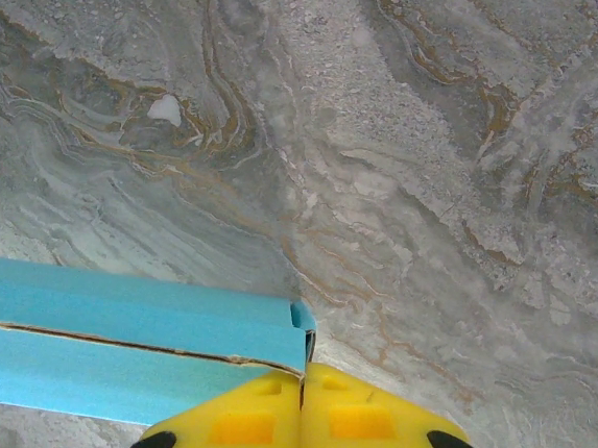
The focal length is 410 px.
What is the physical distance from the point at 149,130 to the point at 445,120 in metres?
0.177

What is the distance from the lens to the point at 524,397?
219mm

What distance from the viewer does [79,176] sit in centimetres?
24.5

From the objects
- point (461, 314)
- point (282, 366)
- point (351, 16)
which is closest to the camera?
point (282, 366)

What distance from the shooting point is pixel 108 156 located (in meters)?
0.246

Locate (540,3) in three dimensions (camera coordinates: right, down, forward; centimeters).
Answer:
(14.8, -13.5, 25.2)

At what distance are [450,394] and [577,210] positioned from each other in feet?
0.419

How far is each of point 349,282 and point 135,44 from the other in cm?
19.8

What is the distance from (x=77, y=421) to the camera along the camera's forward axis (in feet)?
0.735

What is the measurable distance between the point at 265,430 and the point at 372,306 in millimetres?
166

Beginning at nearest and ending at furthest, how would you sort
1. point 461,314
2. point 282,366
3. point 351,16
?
point 282,366
point 461,314
point 351,16

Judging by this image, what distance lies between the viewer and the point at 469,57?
0.815 feet

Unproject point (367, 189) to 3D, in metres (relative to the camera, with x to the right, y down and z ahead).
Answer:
(0.040, -0.020, 0.239)

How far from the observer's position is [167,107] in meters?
0.249

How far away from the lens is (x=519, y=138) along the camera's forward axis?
0.788 feet

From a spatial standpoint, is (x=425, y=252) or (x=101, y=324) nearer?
(x=101, y=324)

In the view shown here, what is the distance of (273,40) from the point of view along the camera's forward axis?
0.254 meters

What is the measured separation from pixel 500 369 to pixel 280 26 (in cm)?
24.0

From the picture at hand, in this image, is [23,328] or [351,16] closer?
[23,328]

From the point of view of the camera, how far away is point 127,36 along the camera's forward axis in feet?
0.842

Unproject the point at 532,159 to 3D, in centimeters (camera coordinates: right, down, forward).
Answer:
(13.7, -3.7, 23.8)

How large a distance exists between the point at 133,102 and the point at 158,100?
0.051 feet

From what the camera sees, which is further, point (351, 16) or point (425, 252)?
point (351, 16)
